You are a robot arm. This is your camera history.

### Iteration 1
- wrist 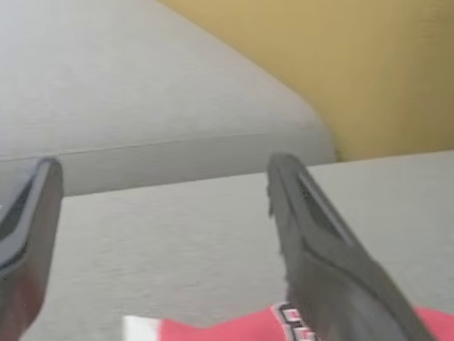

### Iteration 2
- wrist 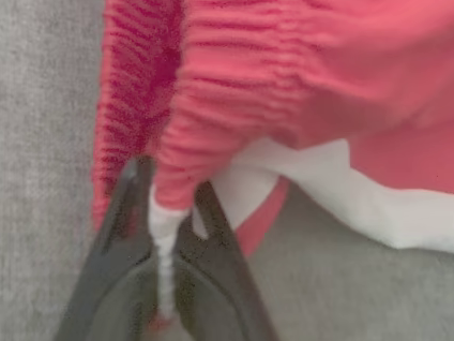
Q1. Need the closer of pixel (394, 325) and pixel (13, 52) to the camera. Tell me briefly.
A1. Pixel (13, 52) is closest.

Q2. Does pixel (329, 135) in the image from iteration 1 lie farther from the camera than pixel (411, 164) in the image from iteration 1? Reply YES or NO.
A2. YES

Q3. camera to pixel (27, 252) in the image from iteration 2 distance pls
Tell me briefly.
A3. The depth is 9.5 centimeters.

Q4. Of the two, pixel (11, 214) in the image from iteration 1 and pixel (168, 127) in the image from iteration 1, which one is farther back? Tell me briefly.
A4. Pixel (168, 127) in the image from iteration 1 is deeper.

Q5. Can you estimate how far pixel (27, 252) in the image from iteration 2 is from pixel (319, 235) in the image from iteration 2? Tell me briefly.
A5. My estimate is 7.6 centimeters.

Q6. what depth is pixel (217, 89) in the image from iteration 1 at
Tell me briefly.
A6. It's roughly 69.8 centimeters from the lens.

